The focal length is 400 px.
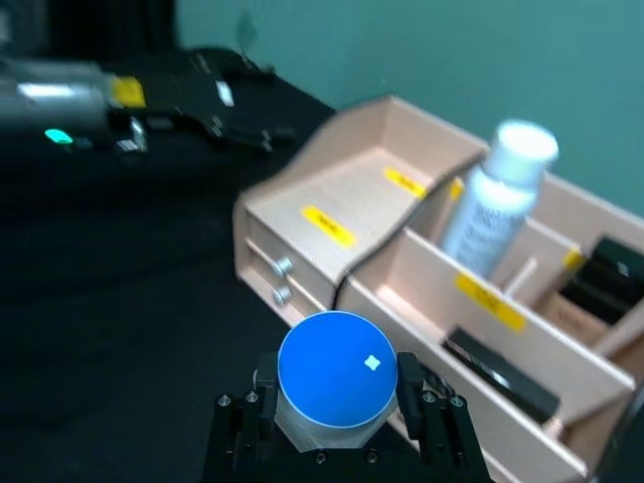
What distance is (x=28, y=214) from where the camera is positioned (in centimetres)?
39.7

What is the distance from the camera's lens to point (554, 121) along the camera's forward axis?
17.06 inches

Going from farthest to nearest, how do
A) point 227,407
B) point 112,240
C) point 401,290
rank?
point 112,240 → point 401,290 → point 227,407

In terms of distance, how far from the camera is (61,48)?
86.5 centimetres

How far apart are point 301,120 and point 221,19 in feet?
1.18

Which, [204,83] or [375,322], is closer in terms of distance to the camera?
[375,322]

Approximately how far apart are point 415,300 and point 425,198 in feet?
0.26

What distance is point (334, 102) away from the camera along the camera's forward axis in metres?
0.67

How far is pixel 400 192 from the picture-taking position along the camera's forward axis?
0.36 meters

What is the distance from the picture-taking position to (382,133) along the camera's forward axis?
1.325ft

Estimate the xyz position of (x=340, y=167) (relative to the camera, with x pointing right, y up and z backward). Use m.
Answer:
(0.020, 0.071, -0.377)

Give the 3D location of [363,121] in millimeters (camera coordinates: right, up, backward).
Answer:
(41, 112, -369)

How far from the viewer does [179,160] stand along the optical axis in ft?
1.64

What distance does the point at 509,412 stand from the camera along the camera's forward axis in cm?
20.9

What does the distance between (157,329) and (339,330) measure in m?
0.21

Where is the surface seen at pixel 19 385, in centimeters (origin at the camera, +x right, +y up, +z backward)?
(-21.0, -10.1, -27.5)

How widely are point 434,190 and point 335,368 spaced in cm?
17.8

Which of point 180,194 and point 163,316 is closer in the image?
point 163,316

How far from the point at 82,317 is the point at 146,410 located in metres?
0.10

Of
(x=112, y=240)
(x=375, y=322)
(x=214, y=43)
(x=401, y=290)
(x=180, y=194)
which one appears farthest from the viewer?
(x=214, y=43)

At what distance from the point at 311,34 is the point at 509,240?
1.742 feet

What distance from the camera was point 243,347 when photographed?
1.038 ft

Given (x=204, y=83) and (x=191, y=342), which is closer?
(x=191, y=342)
